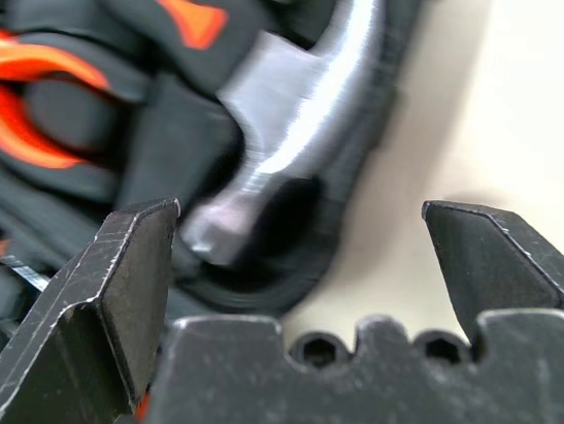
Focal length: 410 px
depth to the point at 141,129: 12.4 centimetres
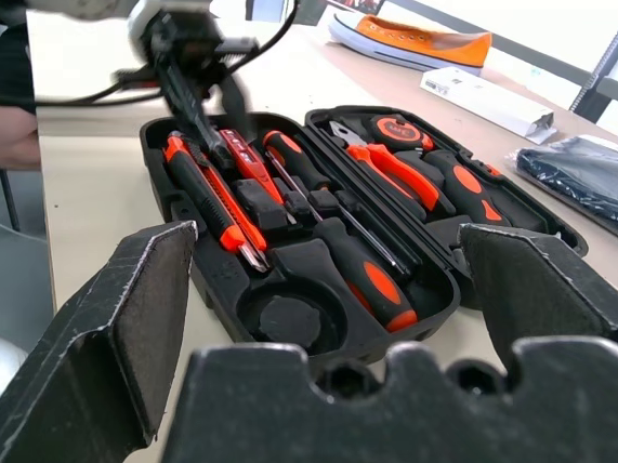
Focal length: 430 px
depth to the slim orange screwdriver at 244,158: 32.5 centimetres
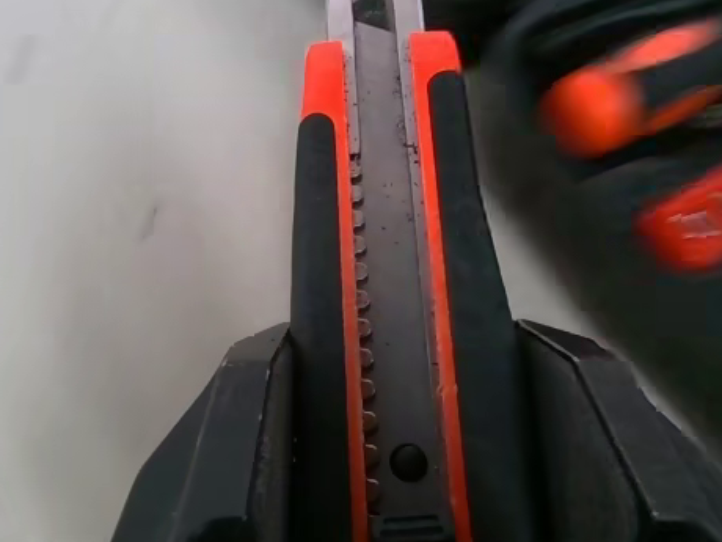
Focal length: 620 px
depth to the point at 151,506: 6.1 centimetres
